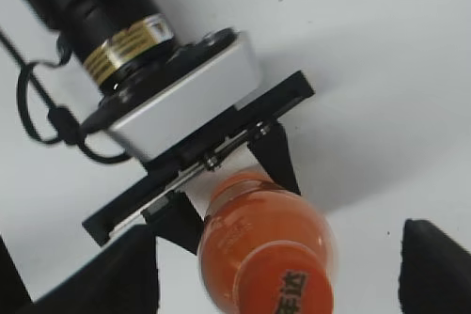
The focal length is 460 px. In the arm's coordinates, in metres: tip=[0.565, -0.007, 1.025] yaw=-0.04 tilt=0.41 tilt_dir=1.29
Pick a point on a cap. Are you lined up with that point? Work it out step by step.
Cap: pixel (286, 296)
Where the gripper would land: (277, 246)
Offset right in the picture ≈ 0.002 m
Offset up in the picture ≈ -0.013 m
Picture right, in the arm's axes = (cos(yaw), sin(yaw)) = (cos(-0.04), sin(-0.04)) = (0.999, -0.040)
Picture up, in the arm's axes = (-sin(yaw), cos(yaw)) = (0.040, 0.999)
Move = offset right × picture right + offset up × picture up = 0.002 × (0.999, -0.040) + (-0.013) × (0.040, 0.999) = (0.001, -0.013) m
Target = tip + move = (0.565, -0.007) + (0.001, -0.013) = (0.566, -0.020) m
Distance to move = √(0.001² + (-0.013)²) = 0.013 m
Lined up (within 0.02 m)? 0.013 < 0.02, so yes
